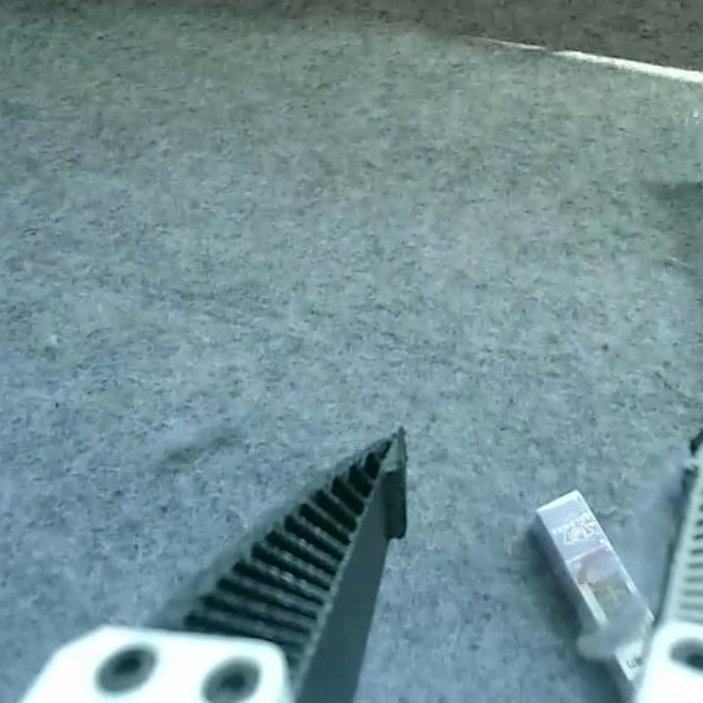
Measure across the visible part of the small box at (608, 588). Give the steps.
True span ≈ 1.7 cm
Edge pixels: (576, 607), (628, 577)
Span in pixels = sqrt((628 - 576)^2 + (607 - 577)^2) = 60 px
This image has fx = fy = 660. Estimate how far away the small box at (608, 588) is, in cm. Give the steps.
Distance from the camera = focal length * true span / span in pixels = 660 * 1.7 / 60 = 18.7 cm
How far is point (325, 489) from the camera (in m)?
0.112
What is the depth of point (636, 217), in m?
0.289
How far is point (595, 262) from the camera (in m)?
0.274
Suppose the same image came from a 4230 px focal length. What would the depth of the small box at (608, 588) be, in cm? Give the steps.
Distance from the camera = focal length * true span / span in pixels = 4230 * 1.7 / 60 = 119.8 cm
